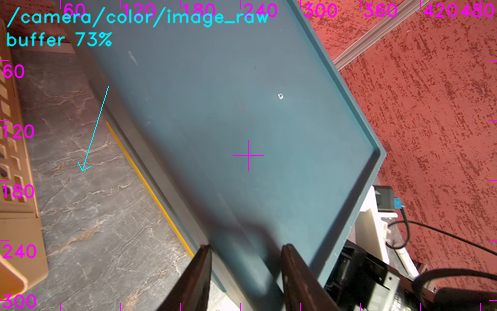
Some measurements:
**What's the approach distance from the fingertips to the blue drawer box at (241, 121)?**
0.044 metres.

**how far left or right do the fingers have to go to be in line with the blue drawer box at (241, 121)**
Left by 0.003 metres.

